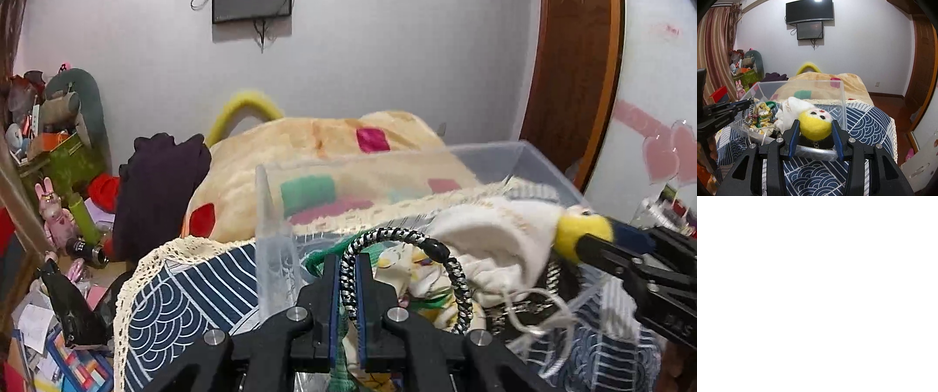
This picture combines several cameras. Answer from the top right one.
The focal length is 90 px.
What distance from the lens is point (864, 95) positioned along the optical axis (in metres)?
0.614

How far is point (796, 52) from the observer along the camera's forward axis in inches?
53.85

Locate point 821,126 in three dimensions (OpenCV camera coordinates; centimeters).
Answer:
(0.7, 3.1, 10.6)

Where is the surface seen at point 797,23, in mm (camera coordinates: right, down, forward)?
(-254, -1159, 1031)

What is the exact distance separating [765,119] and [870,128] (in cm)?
22.1

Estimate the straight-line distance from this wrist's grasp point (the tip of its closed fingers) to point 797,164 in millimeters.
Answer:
90

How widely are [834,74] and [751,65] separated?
1.531 meters

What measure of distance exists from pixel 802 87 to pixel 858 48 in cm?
143.2

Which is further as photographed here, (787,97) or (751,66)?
(751,66)

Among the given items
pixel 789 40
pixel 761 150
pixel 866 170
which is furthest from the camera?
pixel 789 40

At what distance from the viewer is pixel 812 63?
4.748 feet

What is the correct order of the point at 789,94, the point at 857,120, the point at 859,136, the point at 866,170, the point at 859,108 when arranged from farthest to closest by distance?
the point at 789,94, the point at 859,108, the point at 857,120, the point at 859,136, the point at 866,170

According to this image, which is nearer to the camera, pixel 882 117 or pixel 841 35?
pixel 882 117

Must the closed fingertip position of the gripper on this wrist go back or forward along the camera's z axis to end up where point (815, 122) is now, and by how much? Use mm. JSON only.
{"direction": "back", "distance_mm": 22}

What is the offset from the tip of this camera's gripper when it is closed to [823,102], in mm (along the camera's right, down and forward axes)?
(23, -31, 126)

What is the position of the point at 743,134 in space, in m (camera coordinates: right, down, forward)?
(-0.175, 0.085, 0.169)

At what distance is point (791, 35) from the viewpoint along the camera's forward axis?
1.204m

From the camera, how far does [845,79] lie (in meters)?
0.709

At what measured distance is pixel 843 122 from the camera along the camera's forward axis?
124mm

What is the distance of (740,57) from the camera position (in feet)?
4.113

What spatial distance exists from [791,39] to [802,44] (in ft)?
0.693

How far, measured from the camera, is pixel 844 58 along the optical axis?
4.355ft

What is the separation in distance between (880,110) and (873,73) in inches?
59.89

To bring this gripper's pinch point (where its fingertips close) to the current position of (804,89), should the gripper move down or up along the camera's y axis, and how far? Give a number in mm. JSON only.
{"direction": "up", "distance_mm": 65}

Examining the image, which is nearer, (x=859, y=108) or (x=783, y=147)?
(x=783, y=147)

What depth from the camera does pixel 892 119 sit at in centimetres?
20.9

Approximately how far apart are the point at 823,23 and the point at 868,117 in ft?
4.655
